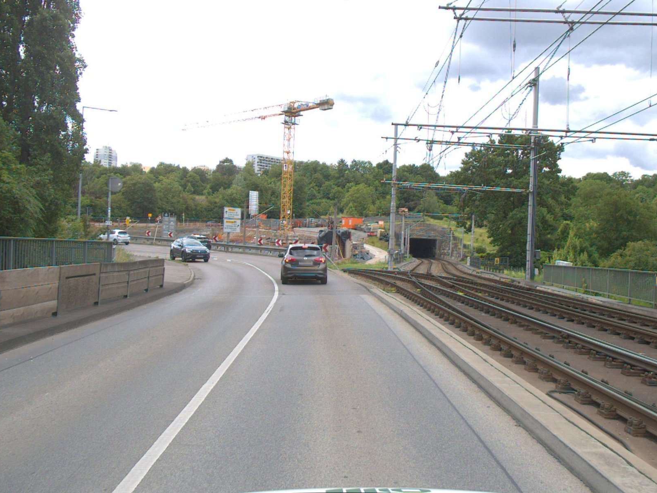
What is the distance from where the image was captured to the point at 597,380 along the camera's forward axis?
7198mm

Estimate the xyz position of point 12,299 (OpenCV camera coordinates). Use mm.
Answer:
(-4651, 743, 9883)

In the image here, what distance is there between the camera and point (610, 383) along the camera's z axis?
701cm

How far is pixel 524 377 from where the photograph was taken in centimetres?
731

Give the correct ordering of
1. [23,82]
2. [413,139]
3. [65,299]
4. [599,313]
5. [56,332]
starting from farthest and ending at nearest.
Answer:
[413,139] → [23,82] → [599,313] → [65,299] → [56,332]

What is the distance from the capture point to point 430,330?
1138 centimetres

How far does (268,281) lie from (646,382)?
66.1 ft

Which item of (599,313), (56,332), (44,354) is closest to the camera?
(44,354)

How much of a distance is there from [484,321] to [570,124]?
802 centimetres

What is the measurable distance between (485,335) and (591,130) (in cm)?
1031

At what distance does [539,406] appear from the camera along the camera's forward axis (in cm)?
596

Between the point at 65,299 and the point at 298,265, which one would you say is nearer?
the point at 65,299

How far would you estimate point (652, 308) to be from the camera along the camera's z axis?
18029mm

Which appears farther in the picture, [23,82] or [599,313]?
[23,82]

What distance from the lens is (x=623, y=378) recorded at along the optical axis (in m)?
8.51

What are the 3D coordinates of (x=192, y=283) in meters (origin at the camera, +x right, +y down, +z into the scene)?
(-5.30, 1.36, 26.03)

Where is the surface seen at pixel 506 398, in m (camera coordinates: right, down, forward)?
(1.75, 1.43, 6.49)

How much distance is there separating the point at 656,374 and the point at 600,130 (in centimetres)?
1249

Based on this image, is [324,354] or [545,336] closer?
[324,354]

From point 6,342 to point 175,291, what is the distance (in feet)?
36.8

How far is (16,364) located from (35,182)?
1407 centimetres

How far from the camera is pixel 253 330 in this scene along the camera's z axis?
1188cm

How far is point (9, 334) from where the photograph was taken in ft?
30.8
